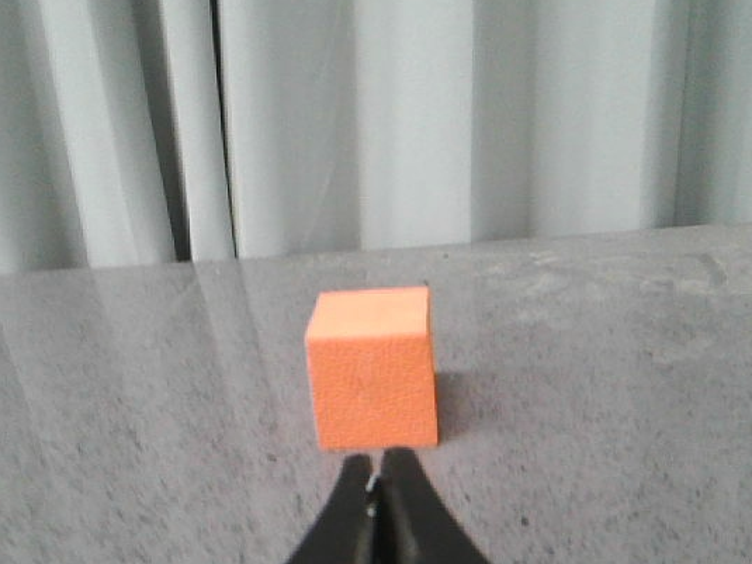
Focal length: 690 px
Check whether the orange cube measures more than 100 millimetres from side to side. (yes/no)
no
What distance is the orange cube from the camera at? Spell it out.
three hundred twenty millimetres
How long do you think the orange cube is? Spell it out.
eighty-two millimetres
